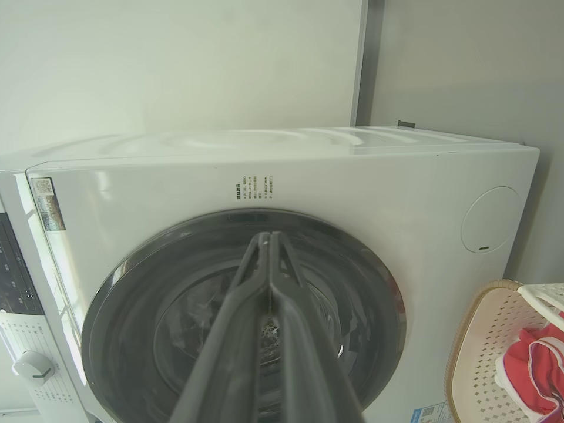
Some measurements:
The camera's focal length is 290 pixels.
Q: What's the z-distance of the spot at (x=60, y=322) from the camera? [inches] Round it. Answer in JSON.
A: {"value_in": 16}
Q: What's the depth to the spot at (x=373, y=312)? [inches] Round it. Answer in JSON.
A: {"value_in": 17}
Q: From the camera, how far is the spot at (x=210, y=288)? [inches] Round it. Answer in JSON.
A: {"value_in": 17}
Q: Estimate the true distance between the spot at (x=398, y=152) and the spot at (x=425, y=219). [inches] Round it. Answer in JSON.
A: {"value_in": 4}
